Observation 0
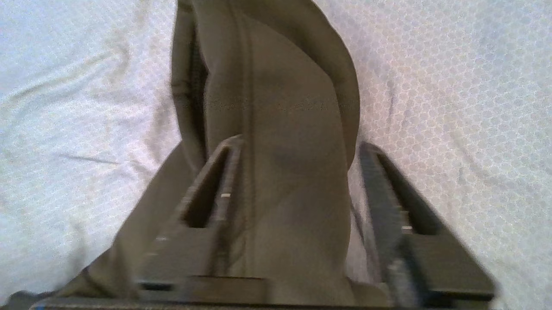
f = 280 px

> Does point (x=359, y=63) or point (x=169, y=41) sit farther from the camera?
Point (x=169, y=41).
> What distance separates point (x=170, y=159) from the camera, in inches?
11.6 in.
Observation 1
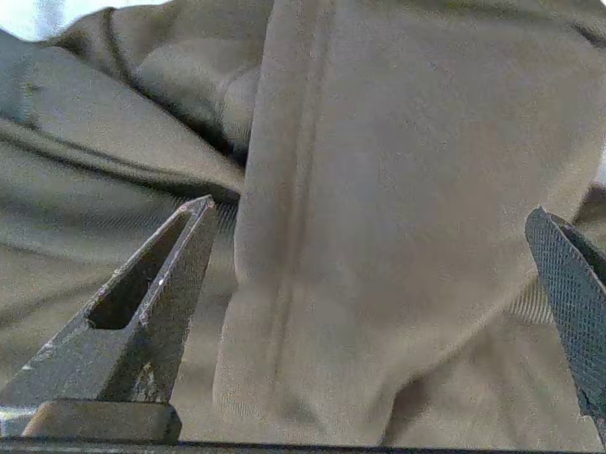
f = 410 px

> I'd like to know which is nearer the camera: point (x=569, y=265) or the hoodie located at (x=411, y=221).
Point (x=569, y=265).
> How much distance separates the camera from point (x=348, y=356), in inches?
6.2 in.
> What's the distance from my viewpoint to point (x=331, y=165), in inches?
5.9 in.
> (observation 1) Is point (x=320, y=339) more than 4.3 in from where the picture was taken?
Yes.
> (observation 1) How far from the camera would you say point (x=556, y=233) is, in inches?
3.9 in.
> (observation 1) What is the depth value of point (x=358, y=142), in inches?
5.8 in.
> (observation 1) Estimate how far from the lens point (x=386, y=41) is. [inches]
5.6 in.
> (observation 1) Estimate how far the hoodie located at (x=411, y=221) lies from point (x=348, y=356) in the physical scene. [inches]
2.3 in.
